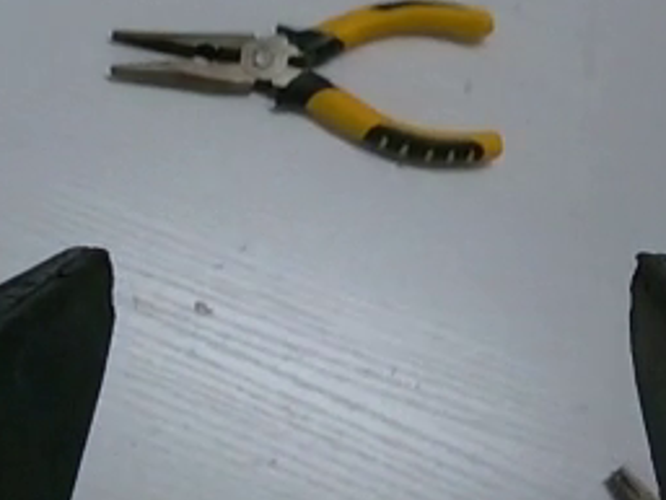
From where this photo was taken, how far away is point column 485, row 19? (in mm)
approximately 443 mm
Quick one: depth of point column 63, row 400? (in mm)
approximately 136 mm
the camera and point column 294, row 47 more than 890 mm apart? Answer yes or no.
no
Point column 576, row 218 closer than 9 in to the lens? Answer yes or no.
no
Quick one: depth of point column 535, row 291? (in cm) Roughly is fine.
approximately 42 cm
